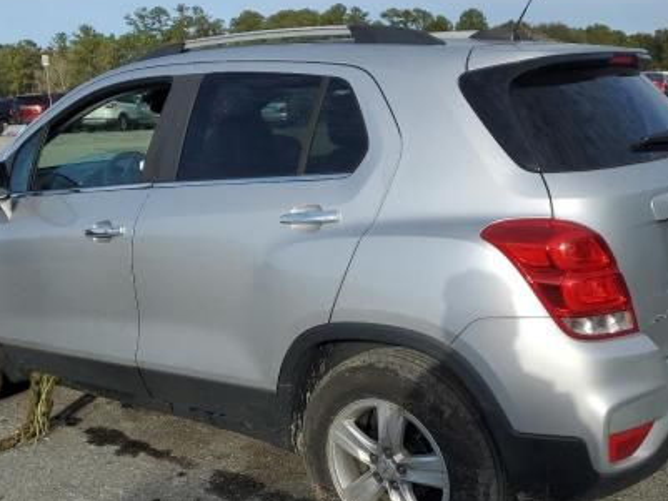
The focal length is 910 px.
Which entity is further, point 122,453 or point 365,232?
point 122,453

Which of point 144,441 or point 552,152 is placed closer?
point 552,152

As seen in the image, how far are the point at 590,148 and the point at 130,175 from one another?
1.88 m

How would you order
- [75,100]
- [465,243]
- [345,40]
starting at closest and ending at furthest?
[465,243] → [345,40] → [75,100]

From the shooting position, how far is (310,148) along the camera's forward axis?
10.5 feet

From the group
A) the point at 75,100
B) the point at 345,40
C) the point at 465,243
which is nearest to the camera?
the point at 465,243

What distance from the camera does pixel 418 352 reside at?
283cm

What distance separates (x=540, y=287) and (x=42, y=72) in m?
67.3

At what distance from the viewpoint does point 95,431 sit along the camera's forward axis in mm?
4423

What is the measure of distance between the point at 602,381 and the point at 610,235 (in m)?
0.43

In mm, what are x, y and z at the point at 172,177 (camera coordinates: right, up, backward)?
(-632, 286, -3579)

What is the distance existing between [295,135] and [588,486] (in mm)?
1528

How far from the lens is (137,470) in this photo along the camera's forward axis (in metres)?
3.95

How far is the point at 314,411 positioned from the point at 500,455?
26.8 inches

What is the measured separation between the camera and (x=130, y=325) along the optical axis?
368 cm

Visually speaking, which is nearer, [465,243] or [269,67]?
[465,243]

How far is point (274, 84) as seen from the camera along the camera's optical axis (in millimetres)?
3385

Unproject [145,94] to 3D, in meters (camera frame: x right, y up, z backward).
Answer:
(-0.79, 0.66, -3.85)

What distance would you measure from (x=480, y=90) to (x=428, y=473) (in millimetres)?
1231

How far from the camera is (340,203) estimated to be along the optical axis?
9.87ft

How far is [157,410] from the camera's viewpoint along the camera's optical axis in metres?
3.79

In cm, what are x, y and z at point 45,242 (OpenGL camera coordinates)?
(-125, 4, -397)

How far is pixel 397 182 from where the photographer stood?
2.92 meters
